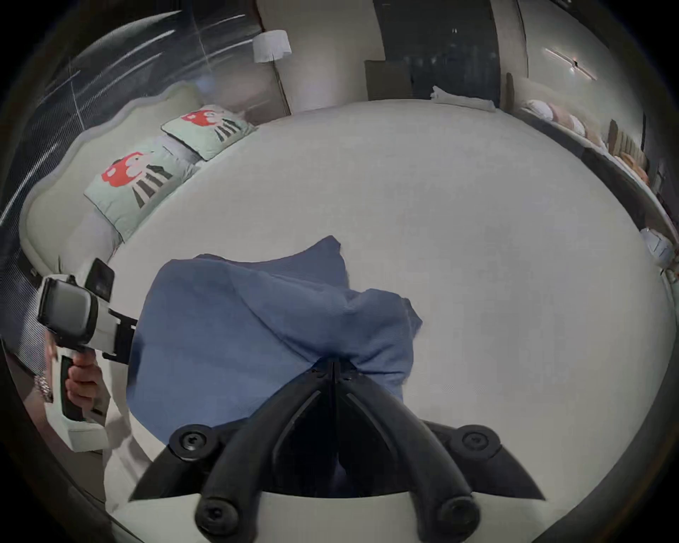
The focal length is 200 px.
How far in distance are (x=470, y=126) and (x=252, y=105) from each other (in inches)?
86.72

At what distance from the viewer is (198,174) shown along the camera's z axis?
57.4cm

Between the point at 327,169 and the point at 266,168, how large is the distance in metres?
0.156

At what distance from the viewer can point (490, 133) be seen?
0.326 m

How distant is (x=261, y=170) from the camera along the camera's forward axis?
0.349 metres

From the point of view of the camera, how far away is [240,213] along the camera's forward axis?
25.4cm

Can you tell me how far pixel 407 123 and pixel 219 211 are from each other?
0.485 meters

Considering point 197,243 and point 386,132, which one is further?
point 386,132

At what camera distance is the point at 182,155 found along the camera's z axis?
726 mm

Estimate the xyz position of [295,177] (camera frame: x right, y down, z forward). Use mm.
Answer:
(-67, -147, 283)

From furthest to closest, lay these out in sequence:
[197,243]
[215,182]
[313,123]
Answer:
[313,123] → [215,182] → [197,243]

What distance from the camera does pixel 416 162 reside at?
9.68 inches

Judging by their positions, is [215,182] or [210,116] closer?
[215,182]

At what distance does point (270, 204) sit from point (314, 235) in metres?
0.105

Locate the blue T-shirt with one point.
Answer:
(265,331)

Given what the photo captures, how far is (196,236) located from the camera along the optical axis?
254 millimetres

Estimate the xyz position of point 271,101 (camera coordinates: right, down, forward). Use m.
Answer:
(-0.816, -2.046, 1.739)

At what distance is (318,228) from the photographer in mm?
192
